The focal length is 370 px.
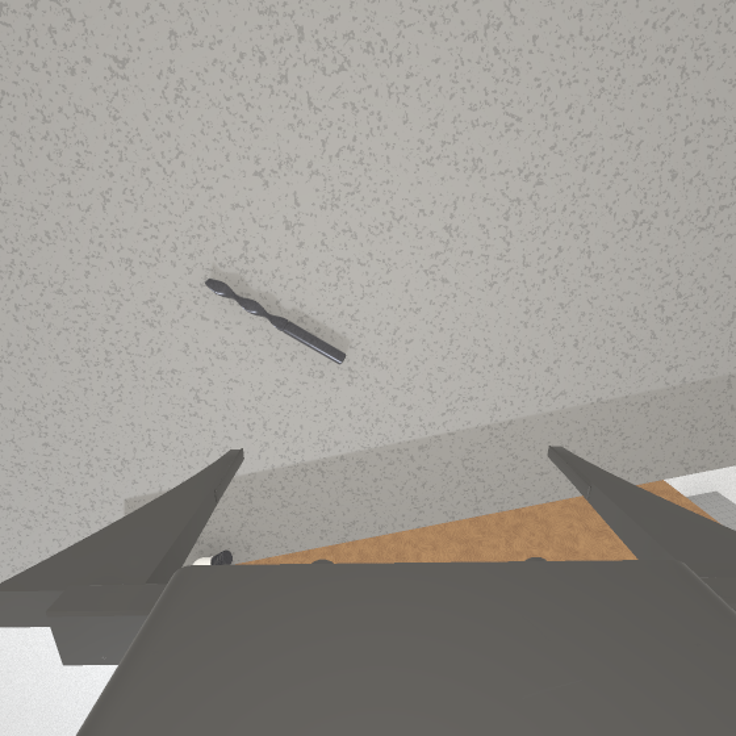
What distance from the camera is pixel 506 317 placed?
0.244m

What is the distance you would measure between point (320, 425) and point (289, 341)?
0.065 m

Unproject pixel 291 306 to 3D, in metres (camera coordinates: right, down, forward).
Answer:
(-0.050, -0.039, 0.237)

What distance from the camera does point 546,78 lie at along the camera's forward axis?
20.1 centimetres

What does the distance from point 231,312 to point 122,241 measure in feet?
0.242

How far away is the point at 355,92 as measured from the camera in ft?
0.658

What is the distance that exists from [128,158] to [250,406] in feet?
0.535

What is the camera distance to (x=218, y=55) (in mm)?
193

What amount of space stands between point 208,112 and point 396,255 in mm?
129

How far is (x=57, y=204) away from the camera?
0.700 feet

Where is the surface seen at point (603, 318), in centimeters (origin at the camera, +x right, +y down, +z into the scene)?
(15.8, -3.3, 24.6)

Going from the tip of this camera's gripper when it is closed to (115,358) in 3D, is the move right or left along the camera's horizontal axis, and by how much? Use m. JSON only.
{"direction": "left", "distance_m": 0.177}

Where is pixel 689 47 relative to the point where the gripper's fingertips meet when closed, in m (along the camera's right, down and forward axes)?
(0.165, -0.201, 0.079)

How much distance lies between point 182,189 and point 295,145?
7.1 centimetres

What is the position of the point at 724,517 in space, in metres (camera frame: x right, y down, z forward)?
(1.071, 0.448, 1.103)

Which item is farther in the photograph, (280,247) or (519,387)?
(519,387)

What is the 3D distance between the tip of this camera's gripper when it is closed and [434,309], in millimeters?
141

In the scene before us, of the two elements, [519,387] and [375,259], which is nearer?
[375,259]

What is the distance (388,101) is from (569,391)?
21.9 centimetres

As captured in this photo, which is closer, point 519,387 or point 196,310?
point 196,310

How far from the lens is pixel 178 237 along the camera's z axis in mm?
221

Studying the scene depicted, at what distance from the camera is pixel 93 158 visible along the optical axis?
207mm

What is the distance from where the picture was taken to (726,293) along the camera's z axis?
0.243 m

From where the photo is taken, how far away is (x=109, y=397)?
0.253 meters
